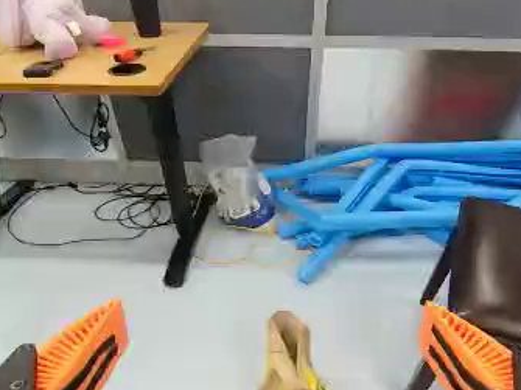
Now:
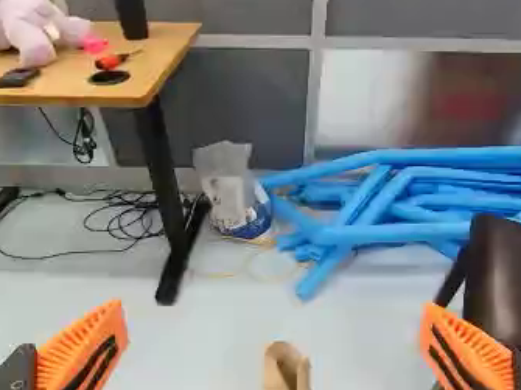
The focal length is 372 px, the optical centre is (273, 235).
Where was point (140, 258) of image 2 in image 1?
[149, 245]
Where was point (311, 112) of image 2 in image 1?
[313, 108]
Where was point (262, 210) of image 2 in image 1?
[265, 201]
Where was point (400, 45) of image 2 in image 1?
[397, 44]
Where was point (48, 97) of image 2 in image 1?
[72, 85]
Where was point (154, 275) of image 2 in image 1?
[162, 261]
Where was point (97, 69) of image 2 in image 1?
[115, 62]
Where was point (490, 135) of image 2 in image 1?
[483, 130]
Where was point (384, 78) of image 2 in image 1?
[382, 76]
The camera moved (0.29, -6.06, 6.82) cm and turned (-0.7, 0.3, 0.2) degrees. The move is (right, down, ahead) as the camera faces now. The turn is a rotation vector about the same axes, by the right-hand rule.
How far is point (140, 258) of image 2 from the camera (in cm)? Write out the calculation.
Match in image 1: (149, 245)
Lens distortion: small
With the camera's turn undone = (149, 245) rotated by (0.7, -0.3, -0.2) degrees = (147, 241)
Parallax in y = 241 - 258 = -17 px
Pixels from centre = 241 - 235 = 6 px
Depth = (focal length * move down - pixels from centre * move ahead) / parallax = (372 * (-6.06) - 6 * 6.82) / (-17) = (-2254.32 - 40.92) / (-17) = -2295.24 / (-17) = 135.0 cm
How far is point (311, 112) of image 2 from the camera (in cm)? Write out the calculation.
Match in image 1: (313, 108)
Lens distortion: small
With the camera's turn undone = (313, 108) rotated by (0.7, -0.3, -0.2) degrees = (311, 103)
Parallax in y = 103 - 112 = -9 px, too small to triangulate
Depth: about 136.0 cm
